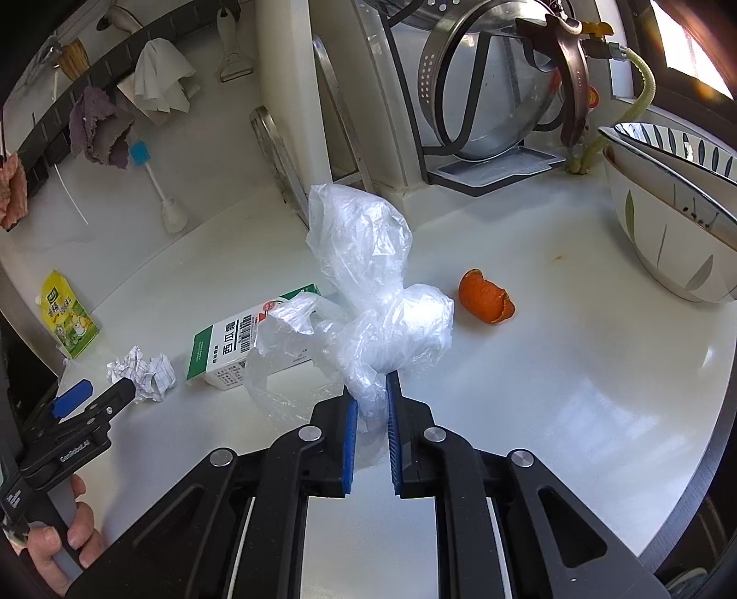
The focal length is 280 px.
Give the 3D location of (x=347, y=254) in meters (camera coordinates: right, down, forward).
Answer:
(-0.009, -0.025, 0.115)

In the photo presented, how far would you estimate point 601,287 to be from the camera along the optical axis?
170 millimetres

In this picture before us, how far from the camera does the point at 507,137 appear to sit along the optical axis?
0.23m

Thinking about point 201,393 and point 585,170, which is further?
point 585,170

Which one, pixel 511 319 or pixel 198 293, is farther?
pixel 198 293

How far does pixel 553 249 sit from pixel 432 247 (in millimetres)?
115

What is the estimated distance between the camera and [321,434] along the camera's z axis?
7.9cm

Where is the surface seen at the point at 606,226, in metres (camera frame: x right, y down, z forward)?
(0.250, -0.093, 0.212)

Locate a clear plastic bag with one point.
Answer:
(368, 277)

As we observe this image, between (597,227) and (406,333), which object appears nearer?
(406,333)

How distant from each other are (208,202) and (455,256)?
1.335ft

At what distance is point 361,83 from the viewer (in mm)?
197

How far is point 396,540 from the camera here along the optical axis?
106 mm

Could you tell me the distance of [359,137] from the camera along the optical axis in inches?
9.93

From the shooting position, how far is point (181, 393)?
210mm

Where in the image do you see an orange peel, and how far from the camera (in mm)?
[487,297], 169 mm

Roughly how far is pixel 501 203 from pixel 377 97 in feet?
0.58

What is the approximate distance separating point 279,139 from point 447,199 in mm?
178

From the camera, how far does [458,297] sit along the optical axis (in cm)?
20.4
